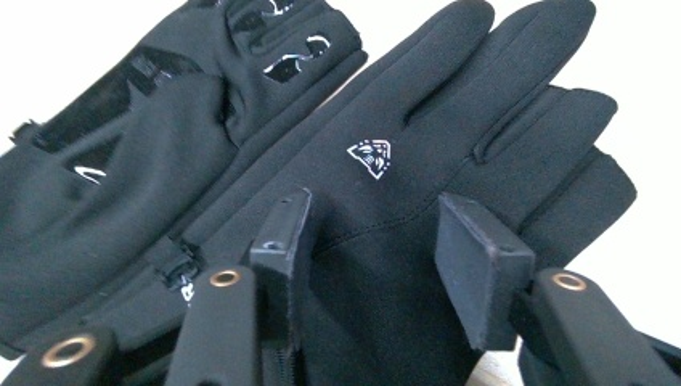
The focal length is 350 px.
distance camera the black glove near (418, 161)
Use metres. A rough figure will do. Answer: Approximately 0.10 m
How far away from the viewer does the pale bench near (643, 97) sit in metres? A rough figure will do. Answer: Approximately 0.12 m
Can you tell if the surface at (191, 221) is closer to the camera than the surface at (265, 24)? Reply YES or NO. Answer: YES
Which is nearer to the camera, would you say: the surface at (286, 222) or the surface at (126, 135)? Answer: The surface at (286, 222)
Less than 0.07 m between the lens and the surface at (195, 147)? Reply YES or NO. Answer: NO
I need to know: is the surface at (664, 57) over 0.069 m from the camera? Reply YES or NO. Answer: YES
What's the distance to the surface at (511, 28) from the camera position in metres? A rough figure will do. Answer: Approximately 0.13 m
